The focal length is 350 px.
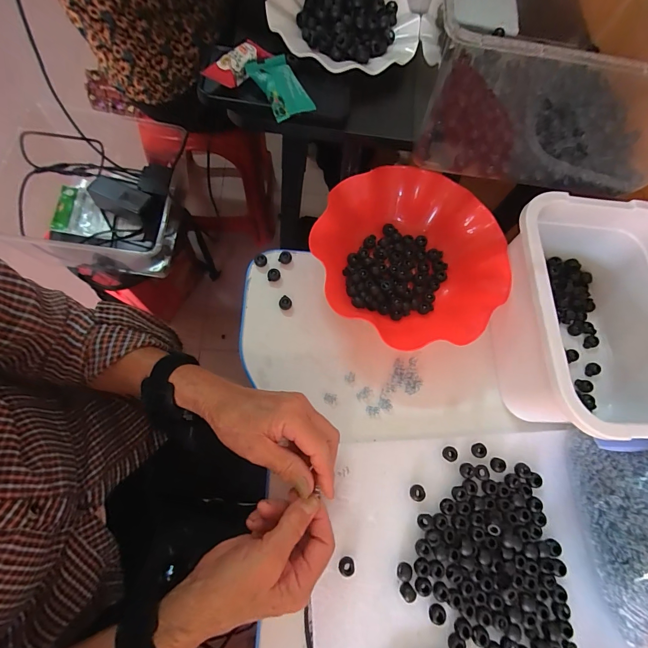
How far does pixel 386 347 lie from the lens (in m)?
0.41

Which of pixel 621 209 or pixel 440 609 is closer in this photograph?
pixel 440 609

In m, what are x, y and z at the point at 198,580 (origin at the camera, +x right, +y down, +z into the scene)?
(-0.094, 0.193, 0.261)

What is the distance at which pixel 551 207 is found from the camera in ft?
1.23

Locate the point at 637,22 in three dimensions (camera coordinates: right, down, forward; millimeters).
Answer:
(411, -395, 454)

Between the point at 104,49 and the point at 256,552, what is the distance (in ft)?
2.63

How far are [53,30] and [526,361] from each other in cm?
106.8

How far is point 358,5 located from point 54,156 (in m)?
0.69

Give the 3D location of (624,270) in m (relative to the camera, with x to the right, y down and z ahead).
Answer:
(0.373, -0.066, 0.429)

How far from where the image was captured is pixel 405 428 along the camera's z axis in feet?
1.28

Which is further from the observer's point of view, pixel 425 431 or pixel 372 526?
pixel 425 431

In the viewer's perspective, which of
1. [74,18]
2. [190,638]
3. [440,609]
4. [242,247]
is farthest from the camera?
[242,247]

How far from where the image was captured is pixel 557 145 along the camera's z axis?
0.43m

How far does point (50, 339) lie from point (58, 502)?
0.15 meters

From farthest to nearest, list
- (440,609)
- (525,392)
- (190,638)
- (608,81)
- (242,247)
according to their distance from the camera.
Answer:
(242,247), (608,81), (525,392), (440,609), (190,638)

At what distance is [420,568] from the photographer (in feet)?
1.10

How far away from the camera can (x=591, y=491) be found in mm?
350

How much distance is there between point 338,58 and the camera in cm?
41.2

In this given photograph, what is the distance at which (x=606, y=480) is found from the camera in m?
0.34

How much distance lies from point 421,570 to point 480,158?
0.45 metres

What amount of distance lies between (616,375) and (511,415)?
0.478 feet

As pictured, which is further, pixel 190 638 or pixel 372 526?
pixel 372 526

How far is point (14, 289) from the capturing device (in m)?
0.30
